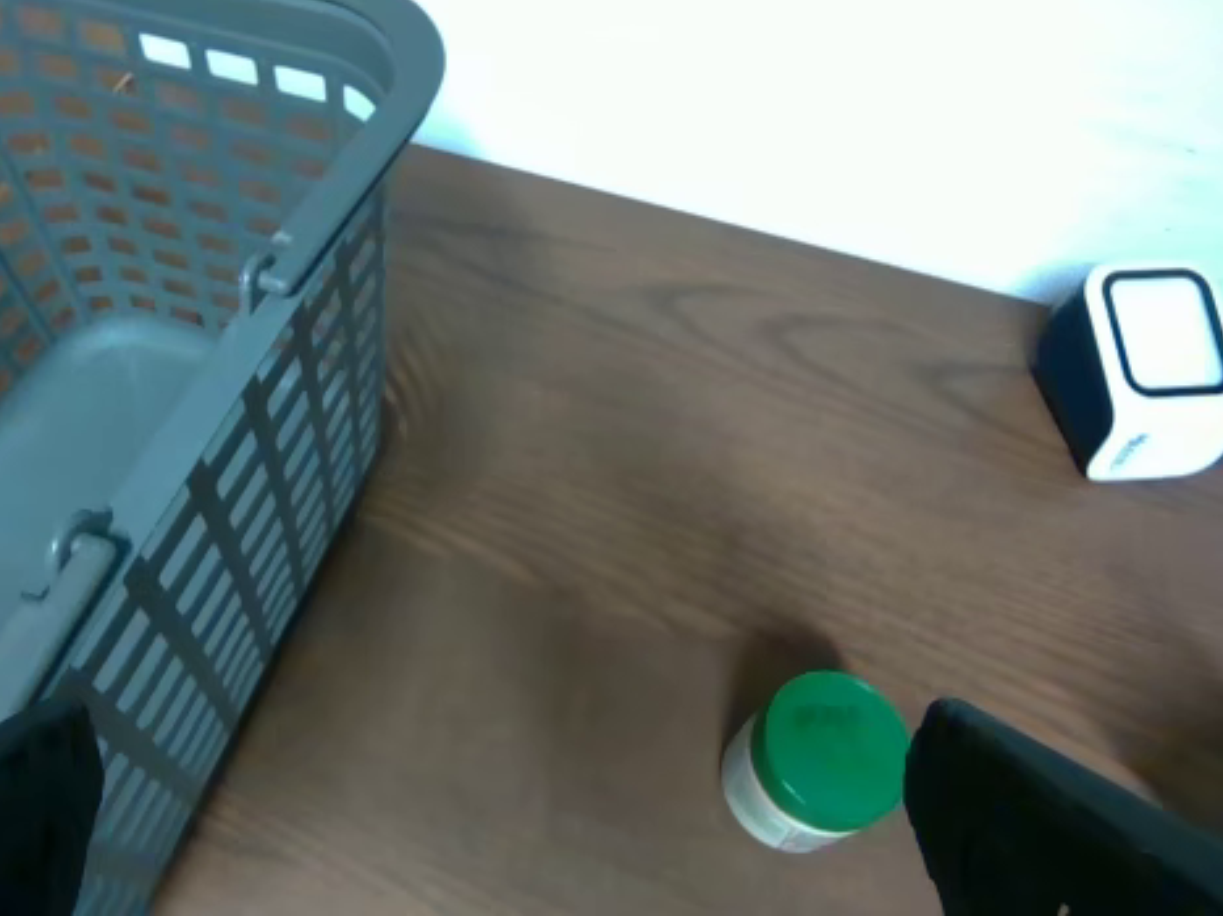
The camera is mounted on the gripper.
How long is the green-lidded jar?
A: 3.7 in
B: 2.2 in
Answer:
A
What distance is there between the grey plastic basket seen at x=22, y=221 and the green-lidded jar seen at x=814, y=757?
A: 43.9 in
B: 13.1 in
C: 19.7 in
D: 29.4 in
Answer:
C
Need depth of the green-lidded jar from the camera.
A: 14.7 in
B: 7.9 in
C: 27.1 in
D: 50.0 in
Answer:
A
